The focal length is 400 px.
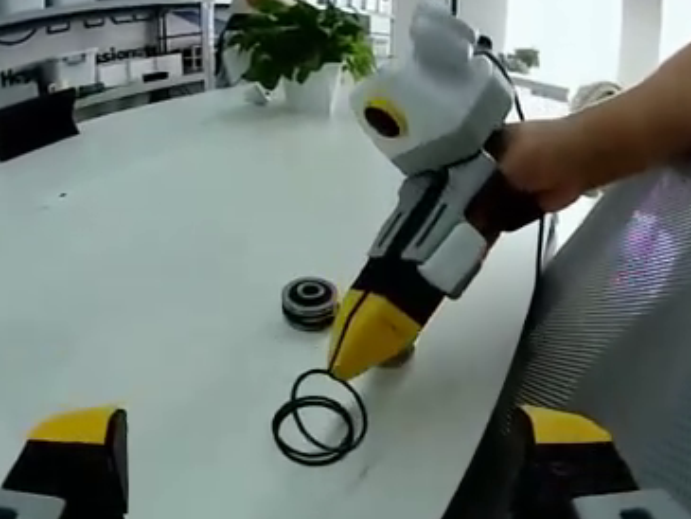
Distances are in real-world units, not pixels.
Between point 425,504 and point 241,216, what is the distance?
351 mm

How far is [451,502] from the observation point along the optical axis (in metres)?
0.18

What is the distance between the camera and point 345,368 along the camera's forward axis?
192mm

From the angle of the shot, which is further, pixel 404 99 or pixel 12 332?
pixel 12 332

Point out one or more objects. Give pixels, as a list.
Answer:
- rings [320,417]

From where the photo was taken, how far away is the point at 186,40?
2589mm

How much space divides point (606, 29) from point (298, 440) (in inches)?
242.25

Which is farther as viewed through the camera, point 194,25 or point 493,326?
point 194,25

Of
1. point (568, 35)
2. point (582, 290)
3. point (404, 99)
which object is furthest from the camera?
point (568, 35)

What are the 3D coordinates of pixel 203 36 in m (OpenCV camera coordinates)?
(-0.934, -1.455, 2.218)

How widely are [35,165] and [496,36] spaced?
19.279 feet

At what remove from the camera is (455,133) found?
0.597ft

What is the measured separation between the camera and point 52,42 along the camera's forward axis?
178.5 centimetres

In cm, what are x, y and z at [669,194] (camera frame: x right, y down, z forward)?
(25.6, -4.5, 23.5)

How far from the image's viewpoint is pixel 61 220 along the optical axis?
41.0cm

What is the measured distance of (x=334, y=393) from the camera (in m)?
0.24

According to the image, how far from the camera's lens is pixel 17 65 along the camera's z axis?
1.65m

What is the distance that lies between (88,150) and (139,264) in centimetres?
51.8
